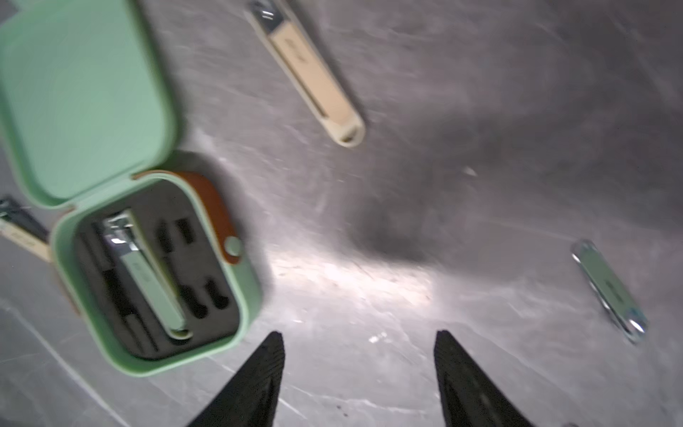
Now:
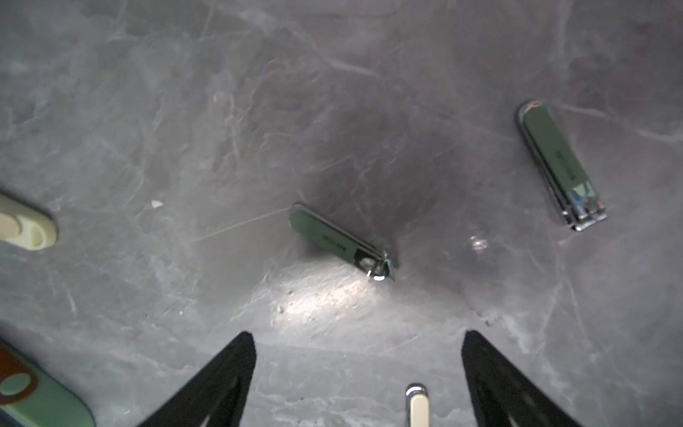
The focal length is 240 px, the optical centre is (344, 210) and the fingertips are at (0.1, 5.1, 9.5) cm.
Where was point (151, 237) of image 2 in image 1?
[442, 194]
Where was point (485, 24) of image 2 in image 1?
out of view
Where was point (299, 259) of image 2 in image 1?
[557, 284]
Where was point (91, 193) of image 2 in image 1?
[418, 127]
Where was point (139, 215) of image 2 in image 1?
[448, 171]
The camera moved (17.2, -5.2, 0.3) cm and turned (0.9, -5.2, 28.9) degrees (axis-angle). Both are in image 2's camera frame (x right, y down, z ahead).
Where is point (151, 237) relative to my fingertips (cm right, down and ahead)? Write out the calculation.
Match in image 1: (442, 194)
Lens distortion: small
With the camera's turn undone = (442, 194) rotated by (-0.9, 5.2, -28.9) degrees = (447, 145)
Shift in x = 447 - 151 = 296 px
Pixels from centre = 447 - 344 = 103 px
Depth = (focal length · move right - pixels from centre · move ahead) / shift = (240 · 17.2 - 103 · 0.3) / 296 = (4128 - 30.9) / 296 = 4097.1 / 296 = 13.8 cm
Right of the camera = (x - centre x) · depth / focal length = (151 - 344) · 13.8 / 240 = -11.1 cm
Down from the camera = (y - centre y) · depth / focal length = (237 - 210) · 13.8 / 240 = 1.6 cm
From the fingertips = (right, down, depth) - fingertips = (-11.1, 1.6, 13.8) - (0.1, 5.1, 9.5) = (-11.2, -3.5, 4.3) cm
Would the fingertips close on that exact spot? no
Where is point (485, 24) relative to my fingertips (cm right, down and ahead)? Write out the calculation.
Match in image 1: out of view, so can't triangulate
Depth by eye ≈ 10.3 cm
Right of the camera ≈ 6.0 cm
Down from the camera ≈ -7.5 cm
From the fingertips = (right, down, depth) - fingertips = (6.0, -7.5, 10.3) - (0.1, 5.1, 9.5) = (5.9, -12.6, 0.8) cm
Would the fingertips close on that exact spot? no
